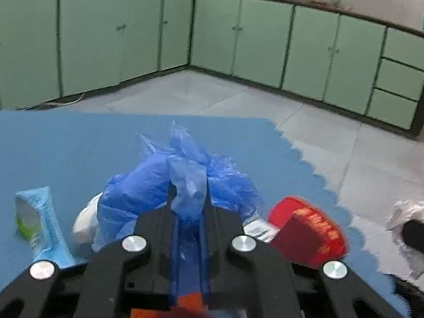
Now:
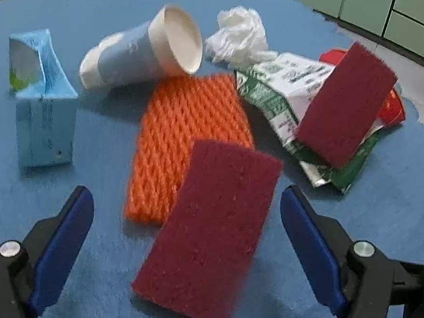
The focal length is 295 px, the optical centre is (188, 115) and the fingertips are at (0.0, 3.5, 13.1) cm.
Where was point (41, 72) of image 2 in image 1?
[44, 230]
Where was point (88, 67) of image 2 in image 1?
[82, 228]
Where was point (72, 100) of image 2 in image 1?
[71, 266]
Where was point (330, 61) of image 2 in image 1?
[276, 222]
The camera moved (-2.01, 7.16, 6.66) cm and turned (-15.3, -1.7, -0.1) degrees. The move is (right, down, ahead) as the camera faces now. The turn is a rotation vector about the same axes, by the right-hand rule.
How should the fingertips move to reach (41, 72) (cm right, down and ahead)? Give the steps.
Same point in image 1: (44, 230)
Lens distortion: too large to triangulate
Depth ≈ 17.4 cm
Right of the camera ≈ -9.6 cm
Down from the camera ≈ -2.8 cm
From the fingertips = (right, down, depth) − fingertips = (-9.6, -2.8, 17.4) − (0.0, 3.5, 13.1) = (-9.6, -6.3, 4.3) cm
Between the fingers? no
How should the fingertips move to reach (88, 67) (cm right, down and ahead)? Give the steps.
Same point in image 1: (82, 228)
Lens distortion: too large to triangulate
Depth ≈ 20.6 cm
Right of the camera ≈ -7.4 cm
Down from the camera ≈ -3.5 cm
From the fingertips = (right, down, depth) − fingertips = (-7.4, -3.5, 20.6) − (0.0, 3.5, 13.1) = (-7.4, -7.0, 7.5) cm
Between the fingers? no
